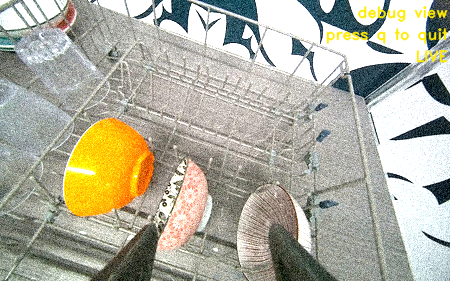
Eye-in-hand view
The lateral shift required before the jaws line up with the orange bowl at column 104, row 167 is twelve centimetres to the left.
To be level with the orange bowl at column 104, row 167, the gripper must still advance seven centimetres.
